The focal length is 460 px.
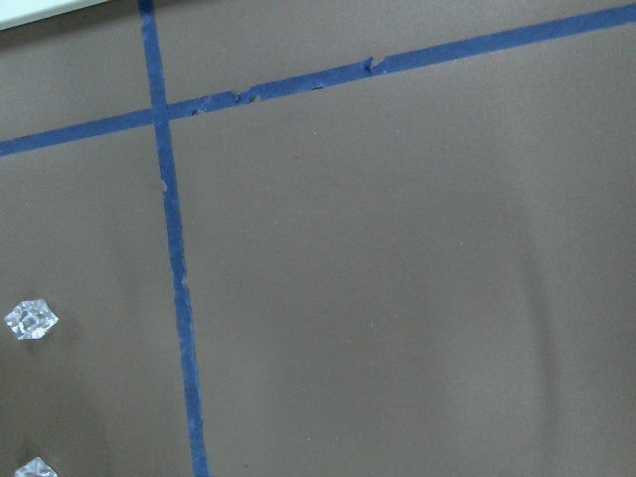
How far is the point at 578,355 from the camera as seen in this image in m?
0.238

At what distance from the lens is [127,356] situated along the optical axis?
0.917 feet

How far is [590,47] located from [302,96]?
0.157 m

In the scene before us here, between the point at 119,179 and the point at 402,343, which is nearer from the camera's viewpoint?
the point at 402,343

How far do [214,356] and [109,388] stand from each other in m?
0.070

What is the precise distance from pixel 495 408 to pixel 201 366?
166 mm

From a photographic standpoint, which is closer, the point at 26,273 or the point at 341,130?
the point at 341,130

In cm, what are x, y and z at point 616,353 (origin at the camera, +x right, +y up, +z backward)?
(15.3, -6.0, -23.5)

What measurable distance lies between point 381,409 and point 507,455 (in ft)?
0.226

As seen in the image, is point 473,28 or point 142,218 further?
point 142,218

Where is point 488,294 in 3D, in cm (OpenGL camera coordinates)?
(9.1, -3.1, -24.7)

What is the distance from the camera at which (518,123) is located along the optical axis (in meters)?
0.248

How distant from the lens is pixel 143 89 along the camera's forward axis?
0.935 ft

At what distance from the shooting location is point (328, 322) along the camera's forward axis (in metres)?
0.260

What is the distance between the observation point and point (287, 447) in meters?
0.261

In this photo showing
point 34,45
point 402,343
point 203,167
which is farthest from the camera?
point 34,45

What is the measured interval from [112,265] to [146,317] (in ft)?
0.127

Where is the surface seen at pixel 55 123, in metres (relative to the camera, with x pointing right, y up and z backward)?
(-0.170, 0.073, -0.294)

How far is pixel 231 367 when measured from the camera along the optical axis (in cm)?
26.9

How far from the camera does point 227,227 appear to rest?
0.894 feet

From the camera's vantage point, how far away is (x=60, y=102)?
11.60 inches

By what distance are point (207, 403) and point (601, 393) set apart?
0.215m

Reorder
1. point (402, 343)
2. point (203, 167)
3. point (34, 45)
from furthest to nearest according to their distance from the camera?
point (34, 45), point (203, 167), point (402, 343)
